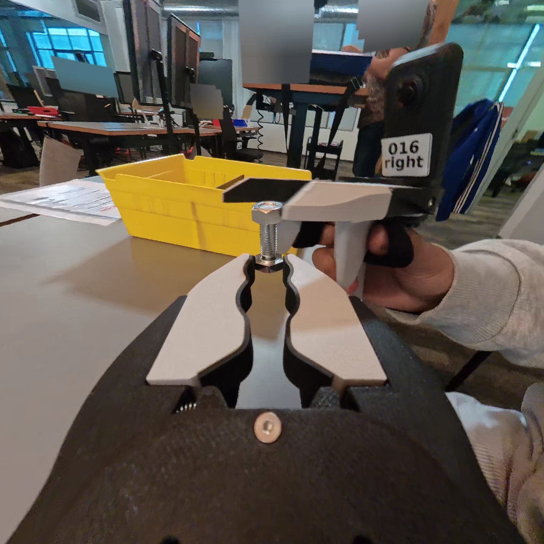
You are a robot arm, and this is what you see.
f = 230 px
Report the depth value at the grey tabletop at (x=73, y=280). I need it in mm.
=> 279
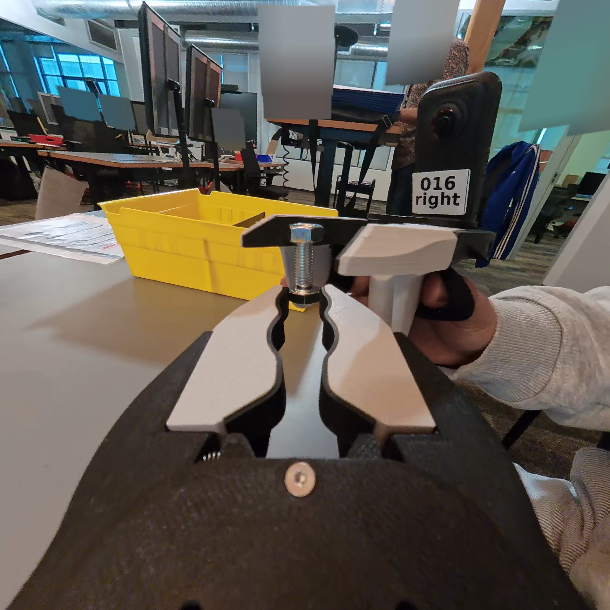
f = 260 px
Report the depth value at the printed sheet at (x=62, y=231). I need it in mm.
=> 511
